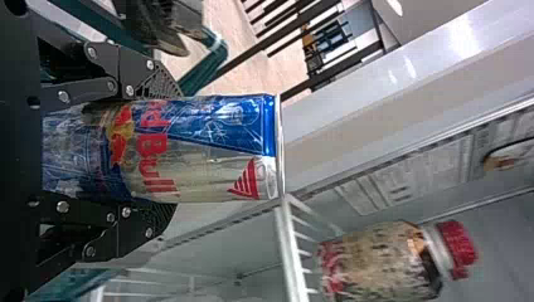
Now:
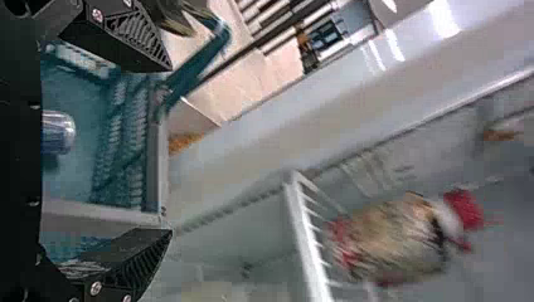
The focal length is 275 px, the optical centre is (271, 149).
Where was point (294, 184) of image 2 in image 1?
[284, 208]
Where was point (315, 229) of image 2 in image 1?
[303, 254]
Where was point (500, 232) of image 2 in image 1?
[498, 253]
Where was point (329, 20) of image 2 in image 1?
[335, 22]
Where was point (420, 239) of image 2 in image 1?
[407, 272]
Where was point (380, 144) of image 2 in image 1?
[375, 167]
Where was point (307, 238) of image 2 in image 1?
[294, 265]
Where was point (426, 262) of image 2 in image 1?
[413, 294]
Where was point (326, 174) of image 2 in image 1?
[319, 195]
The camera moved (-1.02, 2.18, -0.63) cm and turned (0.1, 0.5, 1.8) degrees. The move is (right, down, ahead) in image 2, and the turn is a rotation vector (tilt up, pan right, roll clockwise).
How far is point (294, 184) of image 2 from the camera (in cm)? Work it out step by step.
Match in image 1: (284, 208)
Lens distortion: small
Corrected for the turn = (284, 208) rotated by (-0.1, -0.5, -1.8) degrees = (283, 208)
Parallax in y = 208 − 184 = 24 px
Pixels from centre = 208 − 149 = 59 px
Depth = (focal length × move down − pixels from centre × move ahead) / parallax = (275 × 2.18 − 59 × (-0.63)) / 24 = (599.5 − (-37.17)) / 24 = 636.67 / 24 = 26.5 cm
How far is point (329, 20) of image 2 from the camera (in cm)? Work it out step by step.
Match in image 1: (335, 22)
Lens distortion: small
Corrected for the turn = (335, 22) rotated by (-0.1, -0.5, -1.8) degrees = (328, 21)
Parallax in x = 328 − 329 = -1 px, too small to triangulate
Depth by eye ≈ 478.0 cm
